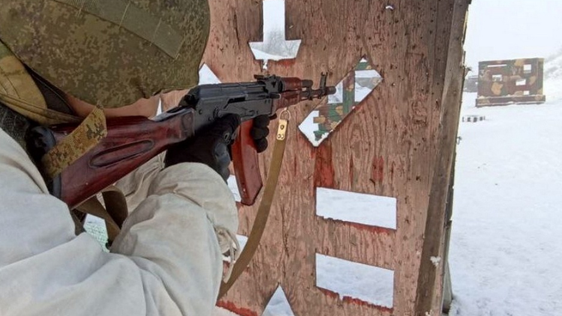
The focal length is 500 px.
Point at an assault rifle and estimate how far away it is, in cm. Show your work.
Position in the image: (175, 130)
Endpoints: (37, 160), (334, 89)
Size in the image = √((334 - 37)² + (160 - 89)²) = 305 px
Actual size ≈ 74.2 cm
Depth = focal length · actual size / size in the image = 500 · 74.2 / 305 = 121.6 cm
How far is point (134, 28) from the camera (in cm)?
95.3
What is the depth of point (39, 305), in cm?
71.2
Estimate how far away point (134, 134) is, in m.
1.11
